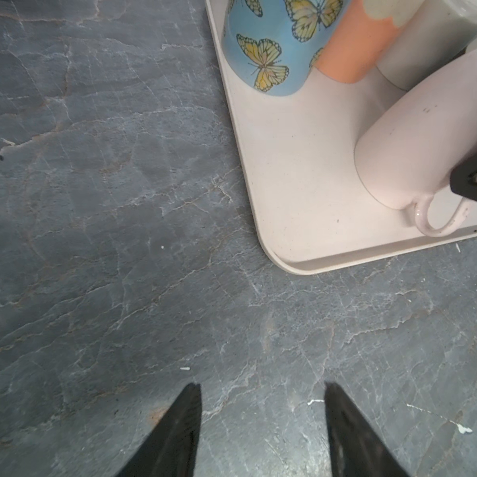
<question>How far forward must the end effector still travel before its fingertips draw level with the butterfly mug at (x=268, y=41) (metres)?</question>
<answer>Approx. 0.172 m.</answer>
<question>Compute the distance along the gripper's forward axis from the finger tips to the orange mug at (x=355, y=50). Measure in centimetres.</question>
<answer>22.6 cm more.</answer>
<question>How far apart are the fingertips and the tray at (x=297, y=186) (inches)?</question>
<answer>Roughly 6.3 in.</answer>
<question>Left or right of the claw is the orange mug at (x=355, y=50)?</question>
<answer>For the orange mug at (x=355, y=50), it's right.</answer>
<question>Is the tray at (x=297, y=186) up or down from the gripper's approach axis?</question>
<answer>Shift up.</answer>
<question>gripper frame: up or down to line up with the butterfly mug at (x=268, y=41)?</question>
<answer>It's up in the gripper's frame.</answer>
